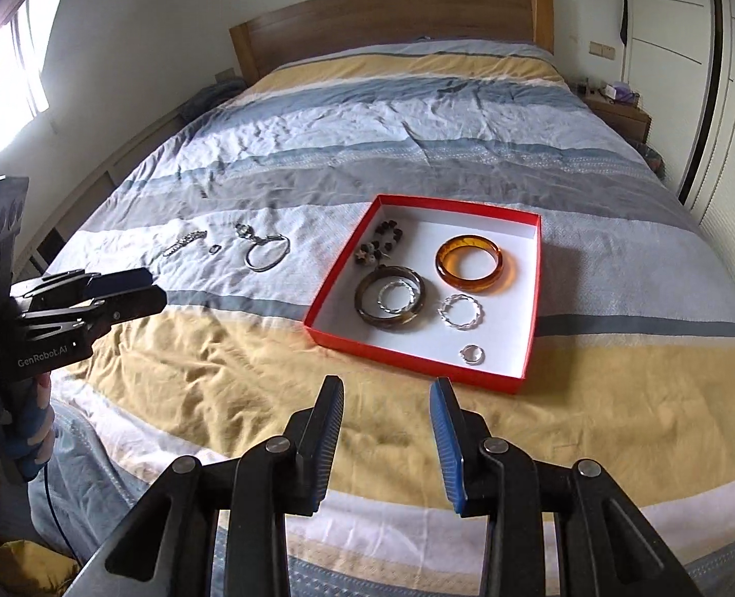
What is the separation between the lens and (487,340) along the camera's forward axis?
0.927ft

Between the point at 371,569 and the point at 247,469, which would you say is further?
the point at 371,569

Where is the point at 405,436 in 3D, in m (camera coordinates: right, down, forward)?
(0.030, 0.112, 0.239)

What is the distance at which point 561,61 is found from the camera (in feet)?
3.71

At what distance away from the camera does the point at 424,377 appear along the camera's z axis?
0.851 feet

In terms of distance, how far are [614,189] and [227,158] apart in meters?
0.89

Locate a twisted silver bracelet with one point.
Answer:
(460, 312)

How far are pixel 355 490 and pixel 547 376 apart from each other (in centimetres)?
18.9

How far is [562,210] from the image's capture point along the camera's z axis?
0.37m

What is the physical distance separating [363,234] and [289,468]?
0.33m

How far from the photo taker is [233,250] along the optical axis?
0.45 meters

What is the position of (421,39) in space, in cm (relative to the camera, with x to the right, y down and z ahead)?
(25.4, -134.8, 121.9)

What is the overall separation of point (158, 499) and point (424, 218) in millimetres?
390

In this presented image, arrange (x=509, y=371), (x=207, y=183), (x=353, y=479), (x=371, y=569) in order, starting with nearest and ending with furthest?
(x=371, y=569) → (x=353, y=479) → (x=509, y=371) → (x=207, y=183)

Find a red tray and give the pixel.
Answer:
(533,273)

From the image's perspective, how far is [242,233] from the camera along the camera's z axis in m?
0.47

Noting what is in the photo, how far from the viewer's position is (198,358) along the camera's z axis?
0.33 meters

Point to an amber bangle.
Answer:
(469, 264)

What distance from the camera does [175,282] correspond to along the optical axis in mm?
426

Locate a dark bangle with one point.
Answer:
(391, 297)

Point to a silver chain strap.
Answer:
[185, 243]

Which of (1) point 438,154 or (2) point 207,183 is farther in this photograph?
(2) point 207,183

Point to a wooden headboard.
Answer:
(390, 12)
